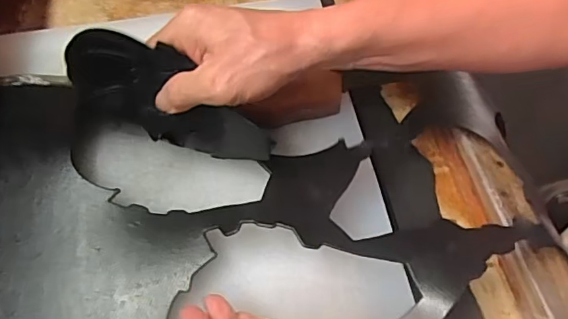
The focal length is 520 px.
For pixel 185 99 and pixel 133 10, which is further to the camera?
pixel 133 10

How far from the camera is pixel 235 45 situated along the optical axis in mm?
332

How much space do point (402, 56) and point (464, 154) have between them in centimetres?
12.2

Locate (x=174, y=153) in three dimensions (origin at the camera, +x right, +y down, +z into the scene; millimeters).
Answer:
(-88, -5, 416)

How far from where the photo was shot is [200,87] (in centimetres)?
33.5

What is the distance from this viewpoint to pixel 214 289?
33.9 cm

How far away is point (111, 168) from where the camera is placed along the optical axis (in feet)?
1.350

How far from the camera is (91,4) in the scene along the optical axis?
1.885 ft

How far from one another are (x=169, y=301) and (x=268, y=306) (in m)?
0.064

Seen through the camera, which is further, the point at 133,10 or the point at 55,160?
the point at 133,10

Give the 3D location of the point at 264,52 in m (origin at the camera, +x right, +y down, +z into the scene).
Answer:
(-0.013, -0.068, 0.331)

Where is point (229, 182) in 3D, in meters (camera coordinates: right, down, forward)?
(-0.042, 0.018, 0.401)

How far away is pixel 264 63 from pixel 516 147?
1.208 meters

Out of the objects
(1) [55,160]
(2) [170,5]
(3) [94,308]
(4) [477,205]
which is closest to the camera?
(3) [94,308]

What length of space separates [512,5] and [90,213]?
0.315m

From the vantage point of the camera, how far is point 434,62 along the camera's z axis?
14.56 inches

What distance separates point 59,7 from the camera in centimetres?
57.6

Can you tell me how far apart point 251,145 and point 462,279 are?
161 millimetres

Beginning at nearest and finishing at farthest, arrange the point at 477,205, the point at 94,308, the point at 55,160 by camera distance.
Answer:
the point at 94,308 < the point at 55,160 < the point at 477,205

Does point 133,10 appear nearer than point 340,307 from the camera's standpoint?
No

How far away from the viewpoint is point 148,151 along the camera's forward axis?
0.418m

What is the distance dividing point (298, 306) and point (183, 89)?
0.162 metres

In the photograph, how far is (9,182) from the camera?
376 millimetres
